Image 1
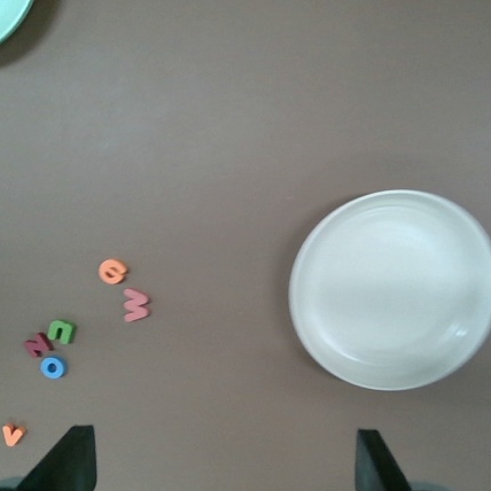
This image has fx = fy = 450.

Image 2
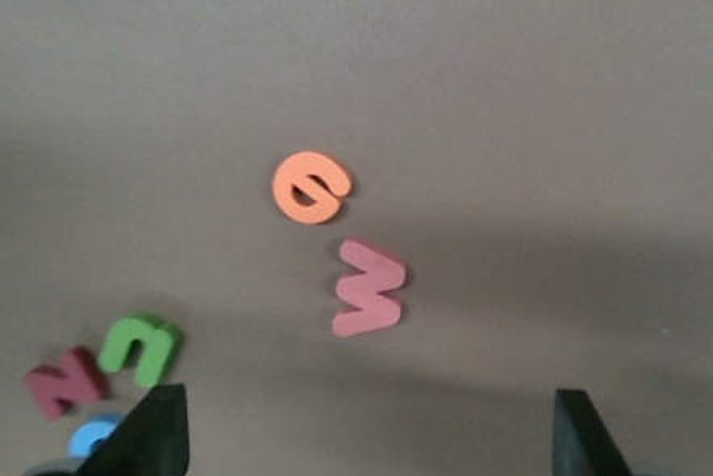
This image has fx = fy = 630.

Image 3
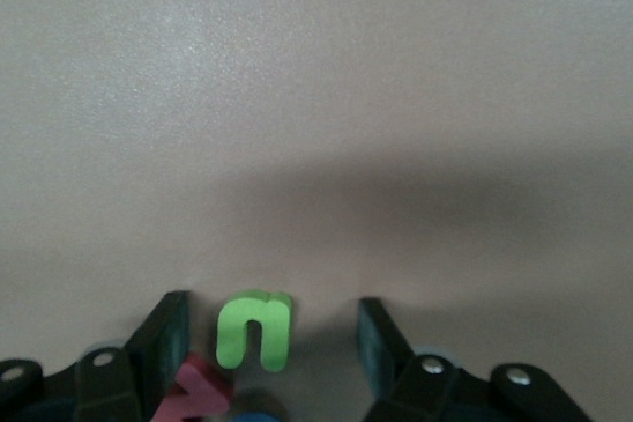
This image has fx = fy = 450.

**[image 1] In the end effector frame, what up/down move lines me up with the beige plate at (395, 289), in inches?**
up 0.6in

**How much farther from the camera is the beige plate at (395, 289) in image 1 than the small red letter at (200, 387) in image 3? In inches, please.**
11.8in

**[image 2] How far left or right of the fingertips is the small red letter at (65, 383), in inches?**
left 4.8in

